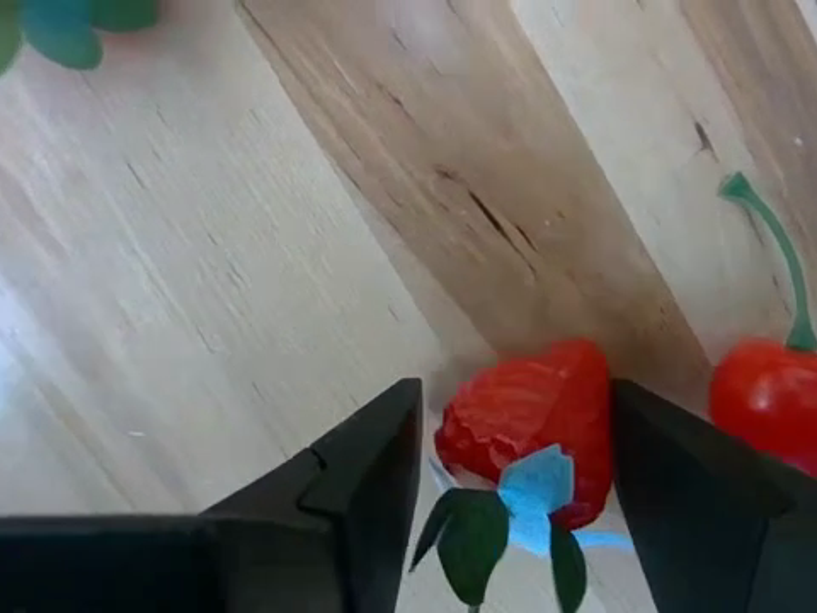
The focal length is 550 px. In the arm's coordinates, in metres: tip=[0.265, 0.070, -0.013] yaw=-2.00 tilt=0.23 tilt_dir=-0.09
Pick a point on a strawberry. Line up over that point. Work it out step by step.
Strawberry: pixel (531, 433)
Spot straight below the gripper: (525, 408)
Offset right in the image ≈ 0.000 m
Offset up in the image ≈ 0.001 m
Image right, in the arm's axes = (cos(yaw), sin(yaw)) = (cos(-2.00), sin(-2.00)) = (-0.416, -0.909)
Image up, in the arm's axes = (-sin(yaw), cos(yaw)) = (0.909, -0.416)
Move = offset right × image right + offset up × image up = 0.000 × (-0.416, -0.909) + 0.001 × (0.909, -0.416) = (0.001, 0.000) m
Goal = tip + move = (0.265, 0.070) + (0.001, 0.000) = (0.266, 0.070) m
Distance to move = √(0.001² + 0.000²) = 0.001 m
Lined up to begin with (within 0.02 m)? 0.001 < 0.02, so yes
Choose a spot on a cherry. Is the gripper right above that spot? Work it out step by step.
Cherry: pixel (790, 401)
Spot straight below the gripper: (525, 408)
Offset right in the image ≈ 0.045 m
Offset up in the image ≈ 0.006 m
Image right, in the arm's axes = (cos(yaw), sin(yaw)) = (cos(-2.00), sin(-2.00)) = (-0.416, -0.909)
Image up, in the arm's axes = (-sin(yaw), cos(yaw)) = (0.909, -0.416)
Move = offset right × image right + offset up × image up = 0.045 × (-0.416, -0.909) + 0.006 × (0.909, -0.416) = (-0.013, -0.043) m
Goal = tip + move = (0.265, 0.070) + (-0.013, -0.043) = (0.252, 0.027) m
Distance to move = √((-0.013)² + (-0.043)²) = 0.045 m
Lined up (within 0.02 m)? 0.045 ≥ 0.02, so no
